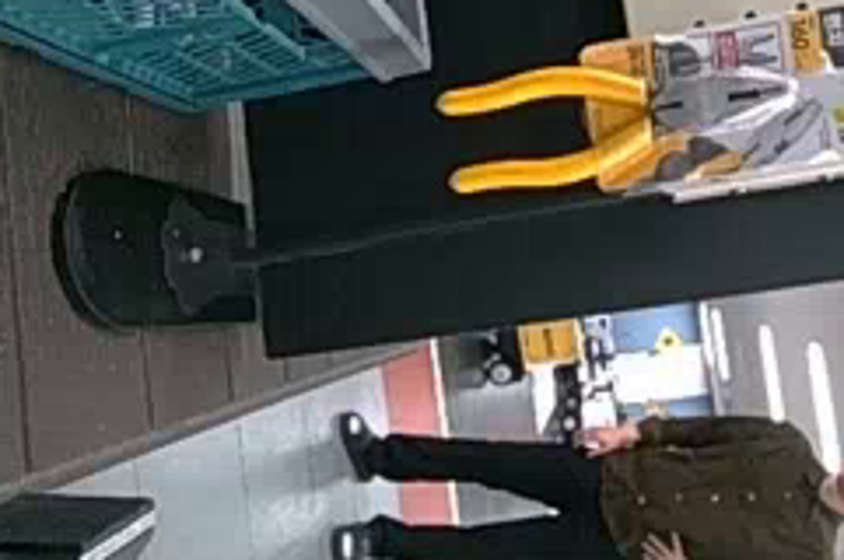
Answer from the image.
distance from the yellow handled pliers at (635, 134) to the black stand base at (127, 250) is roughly 25.2cm
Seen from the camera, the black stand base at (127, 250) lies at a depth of 37.2cm.
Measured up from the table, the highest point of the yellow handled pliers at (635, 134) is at 25.8cm.
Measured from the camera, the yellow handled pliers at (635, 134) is 34.7cm away.
